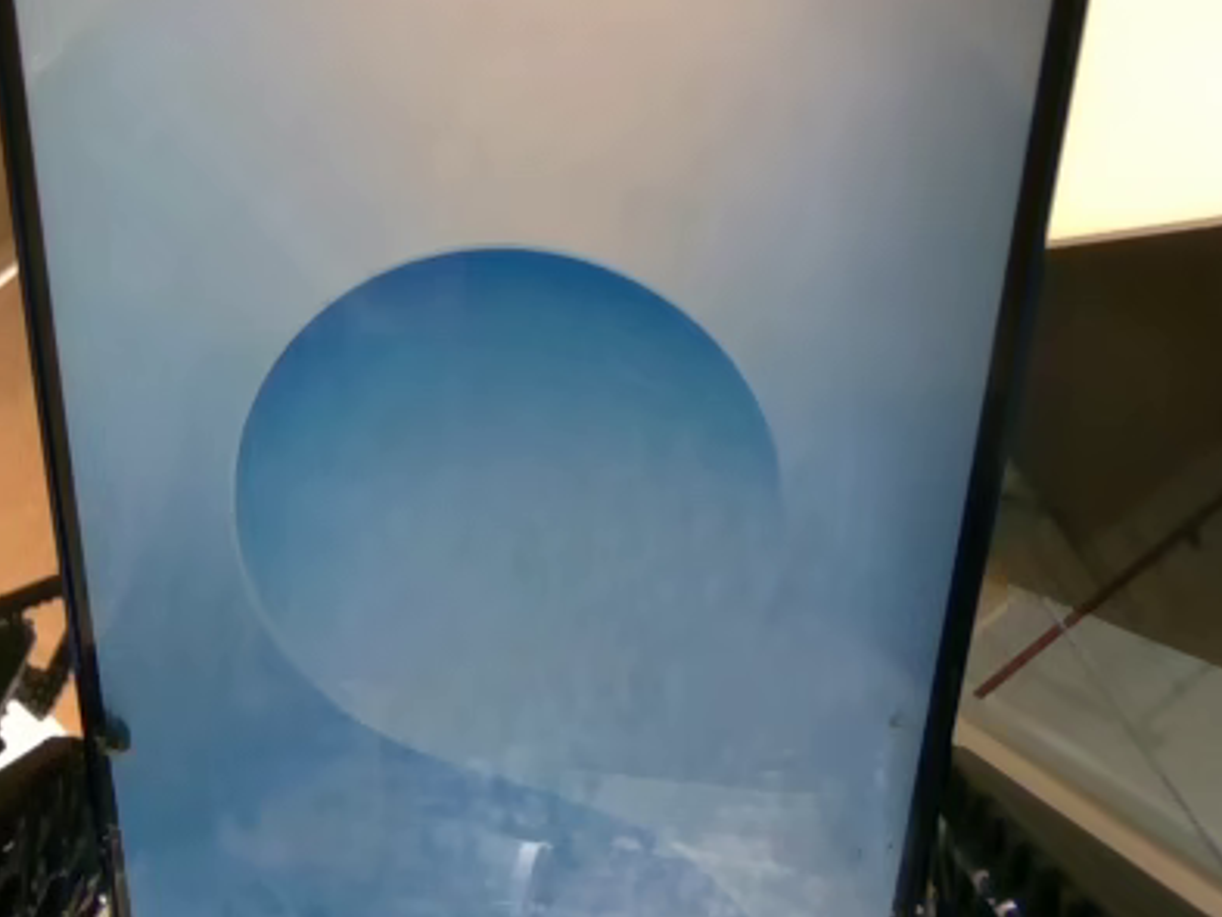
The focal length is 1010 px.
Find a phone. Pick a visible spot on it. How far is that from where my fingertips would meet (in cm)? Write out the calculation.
Where the fingertips would meet: pixel (507, 796), depth: about 9.5 cm
Phone: pixel (533, 175), depth: about 7.5 cm
Ahead = object depth - fingertip depth = 7.5 - 9.5 = -2.0 cm
Right of the fingertips: about 0.2 cm
Down from the fingertips: about -5.3 cm
Straight-line distance = sqrt(ahead^2 + right^2 + down^2) = sqrt((-2.0)^2 + 0.2^2 + (-5.3)^2) = 5.7 cm
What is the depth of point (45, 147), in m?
0.076
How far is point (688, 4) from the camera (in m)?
0.071
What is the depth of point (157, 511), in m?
0.084
